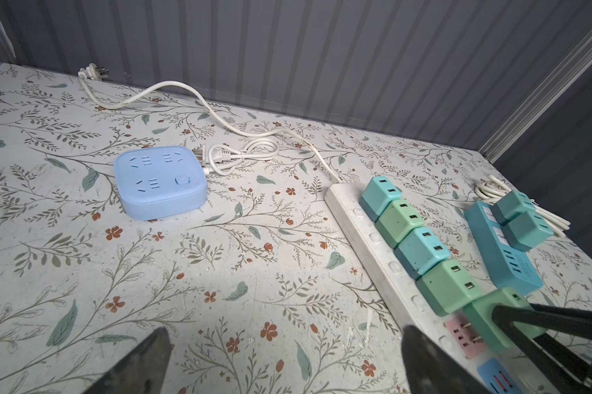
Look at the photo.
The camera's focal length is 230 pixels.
Relative to the white power strip, the light-blue socket block @ (528, 229) is on the right in the image.
Since the blue square socket block @ (511, 271) won't move, the white power strip must go to the right in the image to meet it.
